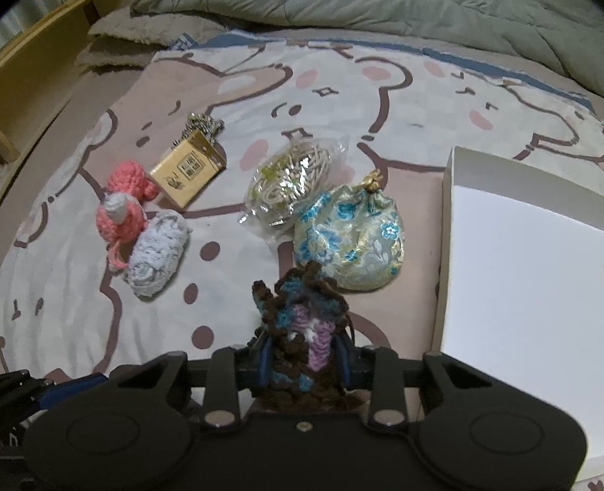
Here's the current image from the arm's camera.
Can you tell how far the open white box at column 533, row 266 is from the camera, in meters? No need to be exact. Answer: 0.20 m
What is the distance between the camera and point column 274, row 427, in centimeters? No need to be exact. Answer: 5 cm
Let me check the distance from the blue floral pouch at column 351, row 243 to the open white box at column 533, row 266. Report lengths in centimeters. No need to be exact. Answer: 18 cm
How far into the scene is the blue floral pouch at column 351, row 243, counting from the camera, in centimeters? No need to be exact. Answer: 22 cm
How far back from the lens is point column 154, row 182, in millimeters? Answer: 267 mm
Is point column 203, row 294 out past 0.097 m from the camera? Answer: Yep
